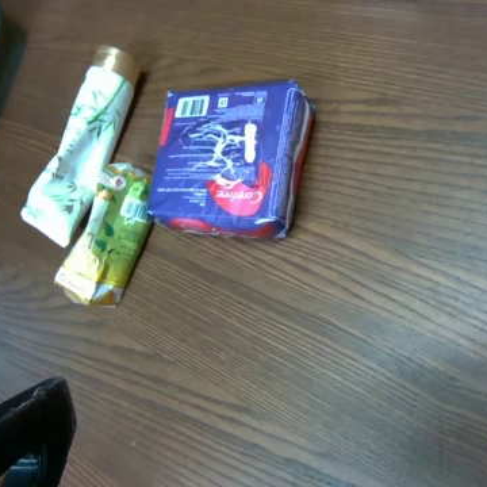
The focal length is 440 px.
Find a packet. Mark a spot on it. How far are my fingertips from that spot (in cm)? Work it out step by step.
Where the fingertips would meet: pixel (281, 402), depth ≈ 9.5 cm
Packet: pixel (95, 271), depth ≈ 40.3 cm
Forward = object depth − fingertip depth = 40.3 − 9.5 = 30.8 cm
Right of the fingertips ≈ -17.2 cm
Down from the fingertips ≈ -0.7 cm
Distance = √(forward² + right² + down²) = √(30.8² + (-17.2)² + (-0.7)²) = 35.3 cm
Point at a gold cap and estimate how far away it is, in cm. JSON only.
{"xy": [114, 60], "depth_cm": 44.6}
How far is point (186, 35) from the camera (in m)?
0.473
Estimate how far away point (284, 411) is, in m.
0.348
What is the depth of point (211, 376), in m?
0.379
